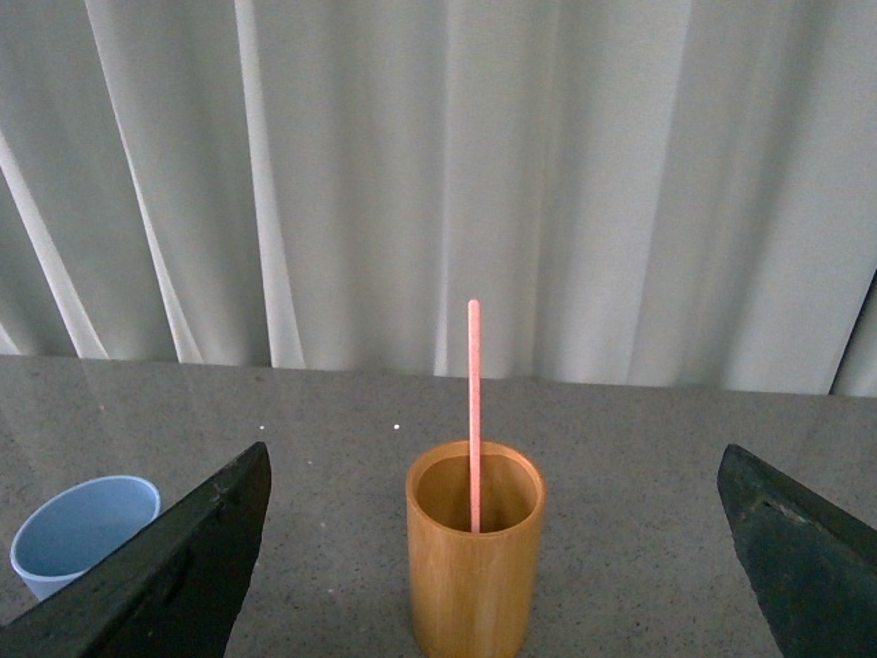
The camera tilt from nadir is 62°.
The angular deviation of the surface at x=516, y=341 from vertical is 1°.
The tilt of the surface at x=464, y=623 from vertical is 1°.
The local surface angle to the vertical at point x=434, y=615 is 1°.
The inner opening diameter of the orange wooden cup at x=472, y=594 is 0.073 m.
